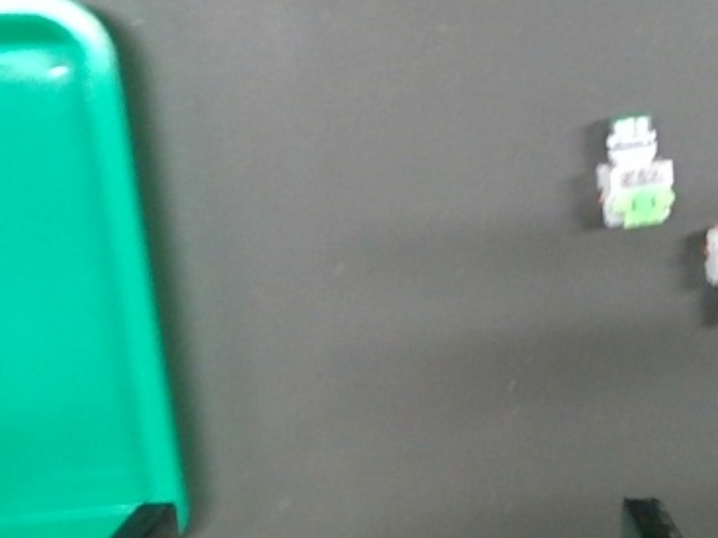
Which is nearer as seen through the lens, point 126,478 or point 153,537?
point 153,537

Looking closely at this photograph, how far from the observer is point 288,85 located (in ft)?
1.437

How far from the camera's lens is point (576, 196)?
45.0 cm

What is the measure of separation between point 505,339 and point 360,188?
5.15 inches

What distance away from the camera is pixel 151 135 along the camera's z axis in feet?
1.464

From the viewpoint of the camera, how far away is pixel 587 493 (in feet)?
1.633

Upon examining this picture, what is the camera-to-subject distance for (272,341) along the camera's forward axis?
1.556 ft

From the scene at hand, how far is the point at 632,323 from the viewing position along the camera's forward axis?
469 millimetres

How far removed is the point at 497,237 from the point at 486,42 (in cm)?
11.5

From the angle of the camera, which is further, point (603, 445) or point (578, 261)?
point (603, 445)

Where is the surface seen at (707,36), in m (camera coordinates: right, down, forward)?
(0.206, -0.138, 0.426)

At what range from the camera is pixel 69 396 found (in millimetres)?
482

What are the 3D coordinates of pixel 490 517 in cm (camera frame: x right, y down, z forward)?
(8.8, 16.7, 50.3)

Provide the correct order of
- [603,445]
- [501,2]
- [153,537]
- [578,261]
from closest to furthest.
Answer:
[153,537] → [501,2] → [578,261] → [603,445]

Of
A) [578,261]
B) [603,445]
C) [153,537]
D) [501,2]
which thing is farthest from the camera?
[603,445]

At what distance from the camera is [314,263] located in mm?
463

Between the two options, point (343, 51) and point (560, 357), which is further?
point (560, 357)

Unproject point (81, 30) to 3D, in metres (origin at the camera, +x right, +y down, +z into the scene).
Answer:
(-0.141, -0.123, 0.407)

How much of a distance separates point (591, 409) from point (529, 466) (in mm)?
56

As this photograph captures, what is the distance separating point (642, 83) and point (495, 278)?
5.78 inches

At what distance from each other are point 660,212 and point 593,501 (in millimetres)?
206

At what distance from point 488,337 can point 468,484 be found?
10.3cm

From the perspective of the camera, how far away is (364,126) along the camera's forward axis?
1.452 feet
